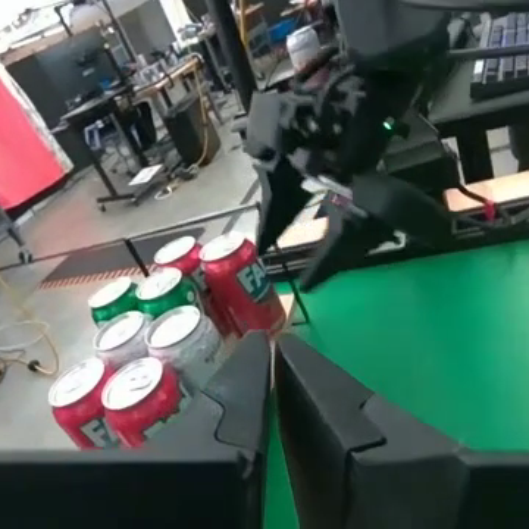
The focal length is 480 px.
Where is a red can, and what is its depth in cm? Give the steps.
Pixel: (234, 272)
Opposite edges: (218, 297), (266, 275)
Size in pixels = √((266 - 218)² + (297 - 275)²) = 53 px
Real size ≈ 5.9 cm
Distance from the camera = focal length · real size / size in pixels = 480 · 5.9 / 53 = 53.4 cm
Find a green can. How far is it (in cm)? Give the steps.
Pixel: (113, 300)
Opposite edges: (92, 310), (134, 290)
Size in pixels = √((134 - 92)² + (310 - 290)²) = 47 px
Real size ≈ 5.2 cm
Distance from the camera = focal length · real size / size in pixels = 480 · 5.2 / 47 = 53.1 cm
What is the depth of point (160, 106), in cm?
452.7
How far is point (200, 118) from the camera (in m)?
4.486
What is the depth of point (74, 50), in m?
4.031
